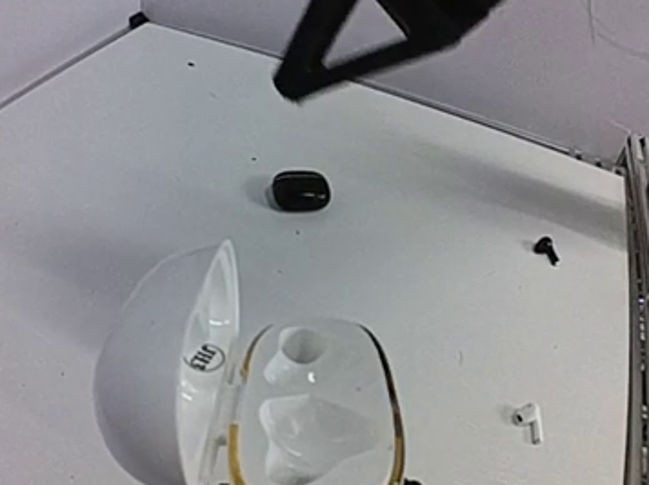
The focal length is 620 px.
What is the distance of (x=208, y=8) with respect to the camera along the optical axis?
0.846 meters

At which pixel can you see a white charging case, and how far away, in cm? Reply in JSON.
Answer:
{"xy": [313, 482], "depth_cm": 7.0}

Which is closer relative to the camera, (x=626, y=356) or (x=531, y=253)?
(x=626, y=356)

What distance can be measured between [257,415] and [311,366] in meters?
0.012

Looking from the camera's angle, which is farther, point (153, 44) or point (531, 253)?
point (153, 44)

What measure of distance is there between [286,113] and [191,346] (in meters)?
0.647

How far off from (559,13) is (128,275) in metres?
0.591

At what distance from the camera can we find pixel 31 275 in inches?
18.39

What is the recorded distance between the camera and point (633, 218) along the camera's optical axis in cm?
66.1

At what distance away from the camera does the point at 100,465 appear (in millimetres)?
361

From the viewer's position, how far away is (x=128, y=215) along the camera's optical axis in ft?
1.777

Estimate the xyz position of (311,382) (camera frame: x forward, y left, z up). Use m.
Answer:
(0.086, 0.002, -0.020)

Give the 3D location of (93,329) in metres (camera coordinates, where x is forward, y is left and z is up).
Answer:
(0.441, 0.173, -0.067)

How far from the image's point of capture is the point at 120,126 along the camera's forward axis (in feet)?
2.121

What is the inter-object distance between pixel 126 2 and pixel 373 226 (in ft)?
1.804

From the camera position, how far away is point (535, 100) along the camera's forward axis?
2.547ft

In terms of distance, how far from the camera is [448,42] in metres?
0.241

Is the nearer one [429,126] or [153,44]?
[429,126]
